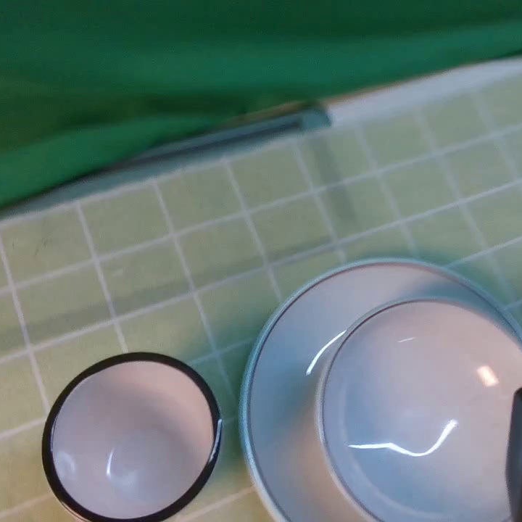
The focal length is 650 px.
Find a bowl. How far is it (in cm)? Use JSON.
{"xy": [134, 423], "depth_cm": 30.7}
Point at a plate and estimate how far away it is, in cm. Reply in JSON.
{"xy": [373, 283], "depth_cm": 38.3}
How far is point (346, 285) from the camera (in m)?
0.38
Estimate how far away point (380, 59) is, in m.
0.42
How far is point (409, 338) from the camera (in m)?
0.35
